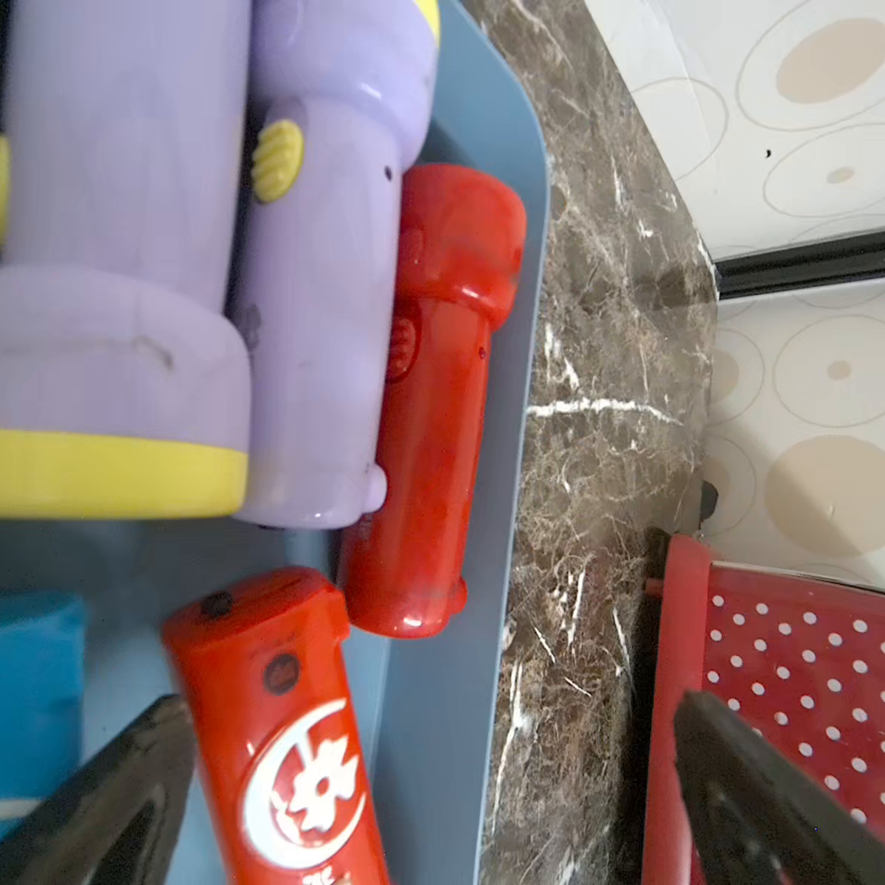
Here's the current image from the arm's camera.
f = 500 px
tool-frame planar end effector move to the red flashlight @ x=464, y=216 - 0.009 metres right, 0.078 metres up
